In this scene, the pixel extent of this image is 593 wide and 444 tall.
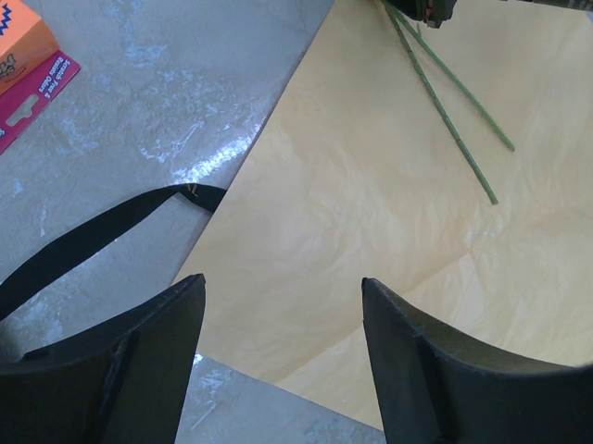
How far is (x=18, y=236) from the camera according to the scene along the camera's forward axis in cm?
24.7

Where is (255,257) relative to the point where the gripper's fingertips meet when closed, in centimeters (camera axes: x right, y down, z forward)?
(-3.2, 0.3, 15.6)

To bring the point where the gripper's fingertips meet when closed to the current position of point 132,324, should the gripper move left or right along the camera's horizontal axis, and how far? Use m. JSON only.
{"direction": "left", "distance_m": 0.036}

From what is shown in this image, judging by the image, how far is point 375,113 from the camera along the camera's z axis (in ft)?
1.159

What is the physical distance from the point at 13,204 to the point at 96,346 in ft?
0.762

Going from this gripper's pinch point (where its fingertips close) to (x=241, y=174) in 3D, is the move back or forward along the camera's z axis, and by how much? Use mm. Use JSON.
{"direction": "forward", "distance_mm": 152}

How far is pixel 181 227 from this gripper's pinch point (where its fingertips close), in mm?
165

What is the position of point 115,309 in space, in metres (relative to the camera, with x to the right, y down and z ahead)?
(-0.140, 0.063, 0.267)

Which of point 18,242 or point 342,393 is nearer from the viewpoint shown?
point 18,242

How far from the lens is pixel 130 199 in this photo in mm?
266

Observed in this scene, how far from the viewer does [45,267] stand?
24.9 centimetres

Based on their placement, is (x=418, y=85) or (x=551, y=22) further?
(x=551, y=22)

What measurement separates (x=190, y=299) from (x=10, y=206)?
0.203m

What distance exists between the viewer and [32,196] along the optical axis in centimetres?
25.0

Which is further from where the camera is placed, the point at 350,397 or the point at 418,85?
the point at 418,85

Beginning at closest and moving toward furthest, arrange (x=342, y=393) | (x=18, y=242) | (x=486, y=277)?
(x=18, y=242)
(x=342, y=393)
(x=486, y=277)

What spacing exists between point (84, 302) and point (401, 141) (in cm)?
31.2

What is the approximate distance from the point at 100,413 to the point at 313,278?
10.22 inches

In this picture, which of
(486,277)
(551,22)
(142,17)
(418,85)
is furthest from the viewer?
(551,22)

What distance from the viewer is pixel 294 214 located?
0.318 m

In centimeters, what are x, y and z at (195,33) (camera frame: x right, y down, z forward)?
(-8.7, -15.7, 29.4)

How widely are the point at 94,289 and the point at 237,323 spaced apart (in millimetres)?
110

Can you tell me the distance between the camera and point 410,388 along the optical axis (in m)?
0.088

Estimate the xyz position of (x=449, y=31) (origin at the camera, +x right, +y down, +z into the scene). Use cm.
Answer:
(16.1, -21.1, 39.1)

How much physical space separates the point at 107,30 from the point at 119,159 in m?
0.098

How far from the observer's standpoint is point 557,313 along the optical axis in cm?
43.2

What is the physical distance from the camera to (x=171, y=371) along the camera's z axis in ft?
0.358
